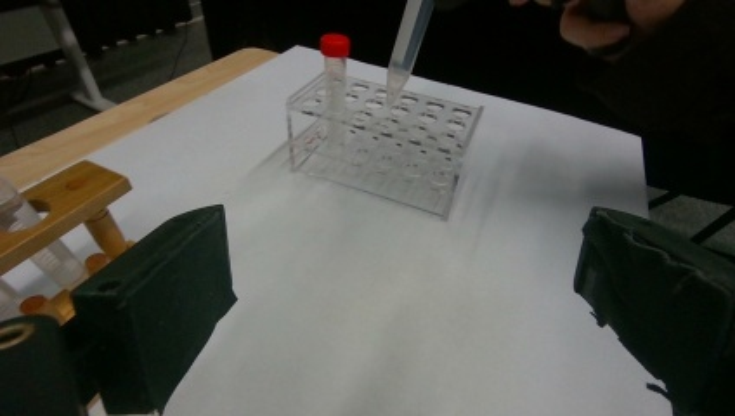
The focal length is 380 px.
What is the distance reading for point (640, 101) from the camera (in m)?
0.264

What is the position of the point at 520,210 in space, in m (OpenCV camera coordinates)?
(0.139, 0.002, 0.342)

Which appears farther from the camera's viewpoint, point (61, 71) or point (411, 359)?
point (61, 71)

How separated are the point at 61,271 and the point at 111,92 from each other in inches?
72.61

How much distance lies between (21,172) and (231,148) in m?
0.201

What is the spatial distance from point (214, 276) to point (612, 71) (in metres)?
0.293

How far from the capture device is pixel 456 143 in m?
0.292

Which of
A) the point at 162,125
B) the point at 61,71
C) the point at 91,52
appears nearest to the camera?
the point at 162,125

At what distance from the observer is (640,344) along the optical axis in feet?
0.234

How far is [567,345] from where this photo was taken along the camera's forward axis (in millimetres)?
245

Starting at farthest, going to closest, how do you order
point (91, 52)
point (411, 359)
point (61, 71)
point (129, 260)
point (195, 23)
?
point (195, 23), point (91, 52), point (61, 71), point (411, 359), point (129, 260)

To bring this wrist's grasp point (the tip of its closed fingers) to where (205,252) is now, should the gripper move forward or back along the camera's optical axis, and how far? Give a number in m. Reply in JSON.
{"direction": "back", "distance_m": 0.037}

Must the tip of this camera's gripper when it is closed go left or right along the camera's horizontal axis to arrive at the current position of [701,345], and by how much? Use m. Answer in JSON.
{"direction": "right", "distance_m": 0.043}

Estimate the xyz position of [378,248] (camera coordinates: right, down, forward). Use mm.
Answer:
(9, 32, 298)

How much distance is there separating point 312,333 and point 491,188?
0.726 feet

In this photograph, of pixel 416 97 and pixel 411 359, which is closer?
pixel 411 359

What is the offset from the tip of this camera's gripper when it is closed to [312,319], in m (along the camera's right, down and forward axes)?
(-0.046, 0.066, 0.135)

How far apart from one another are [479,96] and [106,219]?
0.451 metres

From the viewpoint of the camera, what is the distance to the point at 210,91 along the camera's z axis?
1.679ft

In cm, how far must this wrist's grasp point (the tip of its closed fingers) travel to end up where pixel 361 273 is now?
17.2

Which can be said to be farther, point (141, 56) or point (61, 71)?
point (141, 56)

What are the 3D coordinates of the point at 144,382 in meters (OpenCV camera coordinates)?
(-0.036, 0.028, 0.061)

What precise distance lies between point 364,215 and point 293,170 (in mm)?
89

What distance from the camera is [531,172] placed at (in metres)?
0.387

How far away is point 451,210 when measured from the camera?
337 mm

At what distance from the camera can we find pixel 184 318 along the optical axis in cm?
7.0

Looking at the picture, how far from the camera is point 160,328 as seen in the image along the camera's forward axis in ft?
0.210
